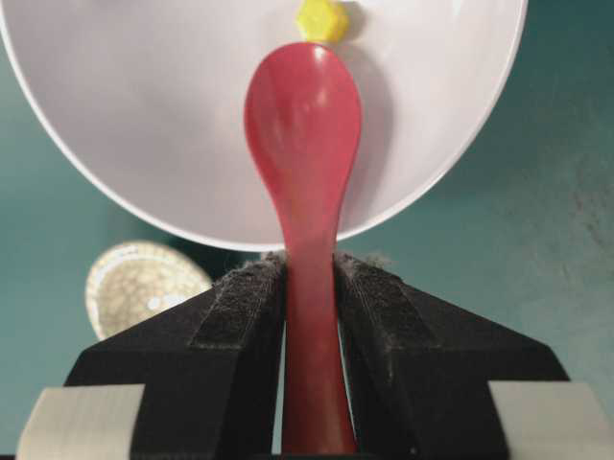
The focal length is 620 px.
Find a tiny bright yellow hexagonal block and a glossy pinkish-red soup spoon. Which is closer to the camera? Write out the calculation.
Tiny bright yellow hexagonal block: at (322, 18), depth ~ 19.3 cm
Glossy pinkish-red soup spoon: at (302, 125), depth ~ 16.8 cm
Comparison: 16.8 < 19.3
Closer to the camera: glossy pinkish-red soup spoon
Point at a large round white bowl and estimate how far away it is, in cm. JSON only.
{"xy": [145, 115], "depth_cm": 20.3}
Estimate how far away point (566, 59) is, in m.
0.209
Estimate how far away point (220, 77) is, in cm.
21.3
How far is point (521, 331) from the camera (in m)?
0.258
